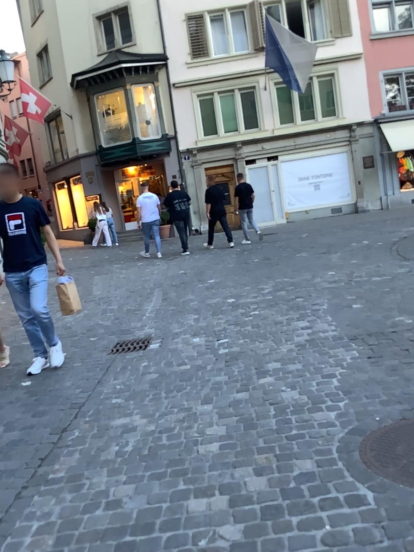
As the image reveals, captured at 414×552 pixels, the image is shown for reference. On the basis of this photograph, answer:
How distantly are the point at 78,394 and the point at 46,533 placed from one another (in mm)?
1753

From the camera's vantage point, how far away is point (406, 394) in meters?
3.18

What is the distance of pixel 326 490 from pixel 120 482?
37.9 inches

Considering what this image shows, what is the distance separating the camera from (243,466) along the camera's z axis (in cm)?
265

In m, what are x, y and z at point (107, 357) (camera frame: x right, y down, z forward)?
(-0.87, 0.71, 5.01)

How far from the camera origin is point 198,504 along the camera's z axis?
7.87ft

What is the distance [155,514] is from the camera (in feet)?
7.78

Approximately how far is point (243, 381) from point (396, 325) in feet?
4.69

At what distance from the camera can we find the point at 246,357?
436 cm

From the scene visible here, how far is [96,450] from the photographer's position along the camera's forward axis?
3103 mm

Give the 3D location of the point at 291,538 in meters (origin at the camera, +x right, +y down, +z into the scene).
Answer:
(0.30, 0.93, 2.06)

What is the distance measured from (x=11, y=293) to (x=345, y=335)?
9.06ft

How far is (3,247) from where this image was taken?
463cm

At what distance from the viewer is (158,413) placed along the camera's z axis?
11.5ft

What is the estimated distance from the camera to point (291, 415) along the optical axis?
10.2 ft

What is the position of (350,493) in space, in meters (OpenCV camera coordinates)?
(0.56, 0.85, 2.28)
